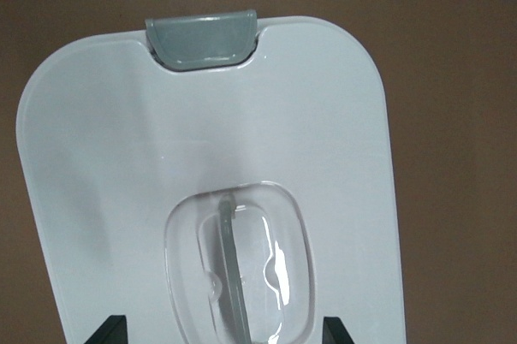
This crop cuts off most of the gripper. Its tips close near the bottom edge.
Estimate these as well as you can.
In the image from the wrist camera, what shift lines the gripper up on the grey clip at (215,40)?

Centering the claw on the grey clip at (215,40) means moving it 8 mm to the left and 157 mm up.

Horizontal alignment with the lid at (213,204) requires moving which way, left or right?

The lid at (213,204) is positioned to the gripper's left.

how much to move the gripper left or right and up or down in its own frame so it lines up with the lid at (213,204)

The in-plane displacement from the gripper axis to the lid at (213,204) amounts to 11 mm to the left and 60 mm up.

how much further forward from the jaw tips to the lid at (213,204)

The axial distance from the jaws to the lid at (213,204) is 58 mm.

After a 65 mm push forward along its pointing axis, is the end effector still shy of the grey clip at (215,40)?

No.

